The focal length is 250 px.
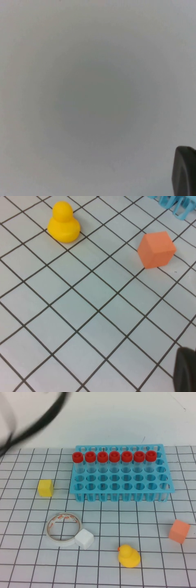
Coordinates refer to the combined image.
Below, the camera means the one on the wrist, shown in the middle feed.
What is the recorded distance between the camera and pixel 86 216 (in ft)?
1.344

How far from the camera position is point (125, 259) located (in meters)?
0.380

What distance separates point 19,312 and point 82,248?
0.138 metres

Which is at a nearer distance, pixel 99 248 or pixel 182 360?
pixel 182 360

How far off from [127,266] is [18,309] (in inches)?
6.60

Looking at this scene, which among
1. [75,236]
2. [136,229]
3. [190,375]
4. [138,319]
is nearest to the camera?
[190,375]

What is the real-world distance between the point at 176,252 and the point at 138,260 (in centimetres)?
7.0

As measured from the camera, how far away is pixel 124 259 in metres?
0.379

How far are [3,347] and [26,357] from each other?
29 mm

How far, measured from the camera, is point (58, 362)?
28.4 centimetres

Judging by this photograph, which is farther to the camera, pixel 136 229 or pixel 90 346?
pixel 136 229

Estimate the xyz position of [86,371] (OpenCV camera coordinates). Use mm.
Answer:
(-13, 89, 284)

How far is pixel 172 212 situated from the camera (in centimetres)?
45.4

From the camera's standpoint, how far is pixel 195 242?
16.75 inches

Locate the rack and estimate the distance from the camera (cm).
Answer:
(182,204), 45.9 cm

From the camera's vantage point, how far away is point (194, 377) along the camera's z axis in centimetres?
8.6

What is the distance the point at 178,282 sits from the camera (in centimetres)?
37.6

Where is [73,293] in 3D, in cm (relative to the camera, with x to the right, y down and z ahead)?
(-3.2, -0.1, 33.4)

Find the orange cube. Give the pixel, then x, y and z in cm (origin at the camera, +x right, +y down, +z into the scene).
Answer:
[156,248], at (8.2, -6.3, 34.9)
